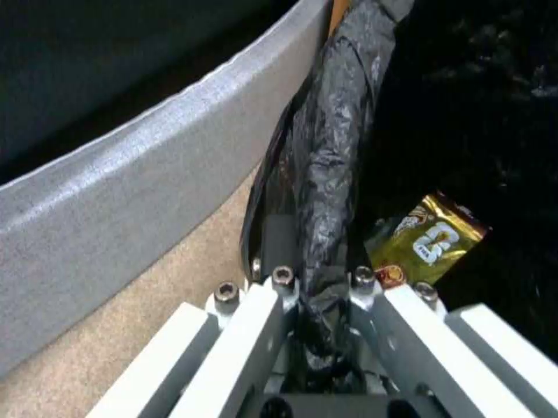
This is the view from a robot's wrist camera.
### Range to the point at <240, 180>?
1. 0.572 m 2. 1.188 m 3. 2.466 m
1. 0.572 m

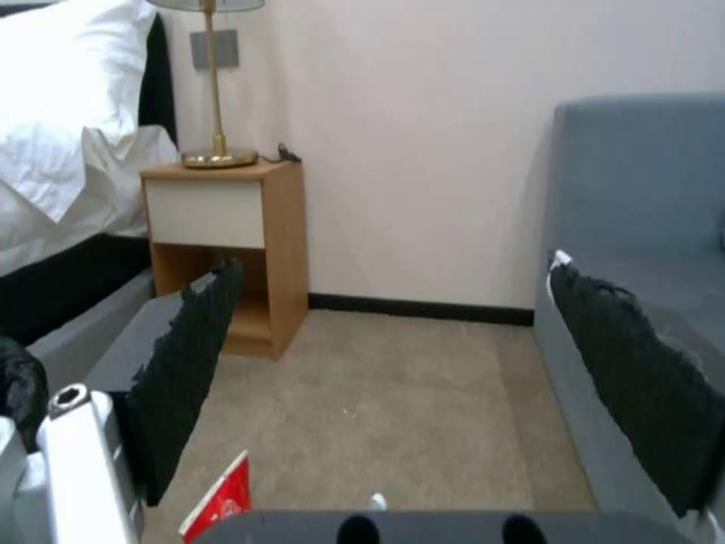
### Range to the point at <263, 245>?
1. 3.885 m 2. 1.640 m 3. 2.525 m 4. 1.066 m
4. 1.066 m

